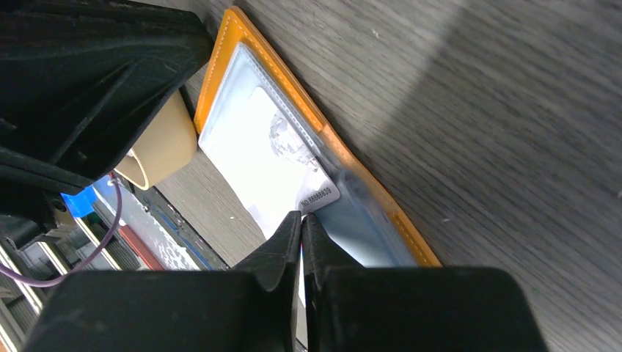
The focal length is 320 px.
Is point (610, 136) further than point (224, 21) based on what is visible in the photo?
No

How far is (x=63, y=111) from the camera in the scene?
11.0 centimetres

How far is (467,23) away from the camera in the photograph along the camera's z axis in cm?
7.3

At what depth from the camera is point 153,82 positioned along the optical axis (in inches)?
5.13

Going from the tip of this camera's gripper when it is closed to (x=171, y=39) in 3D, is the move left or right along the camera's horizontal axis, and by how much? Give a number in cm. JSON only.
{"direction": "left", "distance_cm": 4.9}

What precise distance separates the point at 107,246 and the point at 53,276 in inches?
21.99

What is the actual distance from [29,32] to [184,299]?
0.330 feet

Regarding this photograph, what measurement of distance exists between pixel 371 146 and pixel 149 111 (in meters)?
0.095

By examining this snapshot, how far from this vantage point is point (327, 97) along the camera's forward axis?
0.116m

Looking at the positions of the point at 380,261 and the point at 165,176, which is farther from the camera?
the point at 165,176

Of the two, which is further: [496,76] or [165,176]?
[165,176]

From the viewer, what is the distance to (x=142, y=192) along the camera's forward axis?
17.32 inches

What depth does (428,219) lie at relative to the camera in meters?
0.115

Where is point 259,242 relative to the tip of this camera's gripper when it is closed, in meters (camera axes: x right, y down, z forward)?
(-0.034, 0.030, 0.097)

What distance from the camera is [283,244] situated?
10.0 centimetres

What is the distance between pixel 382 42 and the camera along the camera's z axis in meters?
0.090

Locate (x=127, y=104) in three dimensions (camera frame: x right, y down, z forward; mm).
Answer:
(-74, -31, 129)

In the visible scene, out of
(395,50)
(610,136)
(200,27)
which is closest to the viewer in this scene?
(610,136)

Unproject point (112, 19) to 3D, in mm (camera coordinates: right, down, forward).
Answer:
(-67, -55, 108)

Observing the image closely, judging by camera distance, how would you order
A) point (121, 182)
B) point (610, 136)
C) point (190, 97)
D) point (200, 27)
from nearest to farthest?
point (610, 136), point (200, 27), point (190, 97), point (121, 182)

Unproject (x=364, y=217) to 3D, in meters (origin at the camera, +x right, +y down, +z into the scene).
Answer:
(0.022, 0.014, 0.122)

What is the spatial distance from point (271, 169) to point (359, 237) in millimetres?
51

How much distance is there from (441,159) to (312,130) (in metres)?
0.048

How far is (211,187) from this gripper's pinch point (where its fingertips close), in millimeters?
125

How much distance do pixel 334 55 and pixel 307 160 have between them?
4.2 cm

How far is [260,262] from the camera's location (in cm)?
8.4

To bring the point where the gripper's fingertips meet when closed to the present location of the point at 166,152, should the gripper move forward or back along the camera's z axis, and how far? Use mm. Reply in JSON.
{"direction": "forward", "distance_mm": 39}
